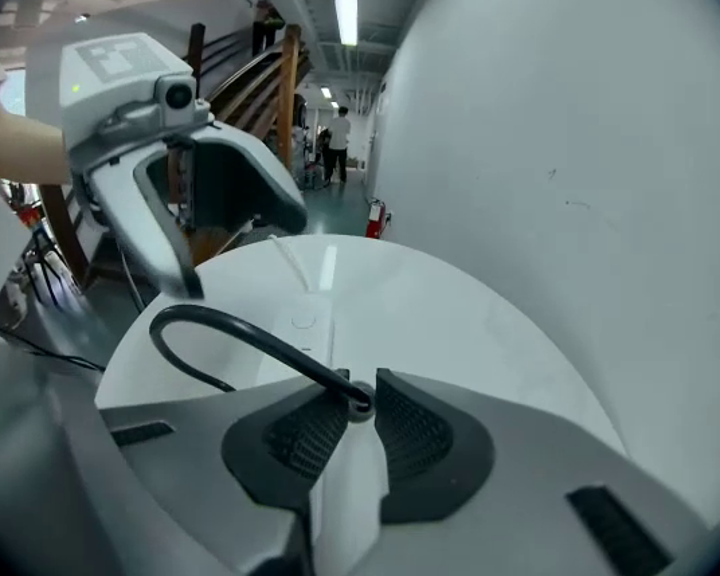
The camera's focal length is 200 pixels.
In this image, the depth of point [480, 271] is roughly 47.2 centimeters.
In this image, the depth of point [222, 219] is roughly 13.1 centimeters.
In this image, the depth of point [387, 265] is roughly 33.0 centimeters.
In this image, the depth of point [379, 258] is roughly 34.1 centimeters.
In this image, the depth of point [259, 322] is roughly 21.1 centimeters.
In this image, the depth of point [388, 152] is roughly 169.1 centimeters.
